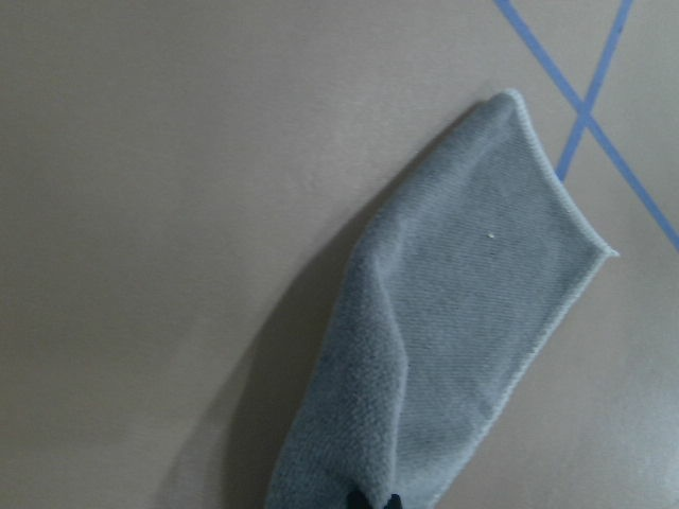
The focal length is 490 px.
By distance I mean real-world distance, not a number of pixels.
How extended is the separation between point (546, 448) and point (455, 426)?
85 mm

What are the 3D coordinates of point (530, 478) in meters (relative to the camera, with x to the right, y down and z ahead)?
(0.107, 0.125, 0.275)

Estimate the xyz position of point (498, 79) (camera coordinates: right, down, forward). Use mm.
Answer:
(88, -99, 274)

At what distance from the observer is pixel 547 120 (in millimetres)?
296

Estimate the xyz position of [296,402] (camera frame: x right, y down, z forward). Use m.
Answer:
(-0.018, 0.060, 0.203)

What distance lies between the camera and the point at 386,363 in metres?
0.182

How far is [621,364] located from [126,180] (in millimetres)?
320

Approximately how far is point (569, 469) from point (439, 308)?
0.147 metres

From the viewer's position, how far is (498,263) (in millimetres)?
259

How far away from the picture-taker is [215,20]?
7.55 inches

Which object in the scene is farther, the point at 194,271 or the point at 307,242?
the point at 307,242

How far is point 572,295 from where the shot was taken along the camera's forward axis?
0.291 m

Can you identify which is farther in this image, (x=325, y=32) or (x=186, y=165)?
(x=325, y=32)

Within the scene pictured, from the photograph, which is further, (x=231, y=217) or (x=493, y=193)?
(x=493, y=193)

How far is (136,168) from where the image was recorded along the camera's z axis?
6.88 inches

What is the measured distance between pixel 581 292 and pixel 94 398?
27.3cm

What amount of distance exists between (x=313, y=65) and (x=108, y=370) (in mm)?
147

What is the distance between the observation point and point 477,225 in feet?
0.829

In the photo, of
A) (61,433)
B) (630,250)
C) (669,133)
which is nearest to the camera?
(61,433)

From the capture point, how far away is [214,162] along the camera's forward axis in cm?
18.9

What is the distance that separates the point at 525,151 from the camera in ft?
0.903

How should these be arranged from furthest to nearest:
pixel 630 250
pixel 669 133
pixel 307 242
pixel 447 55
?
pixel 669 133, pixel 630 250, pixel 447 55, pixel 307 242

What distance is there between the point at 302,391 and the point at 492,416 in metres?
0.106
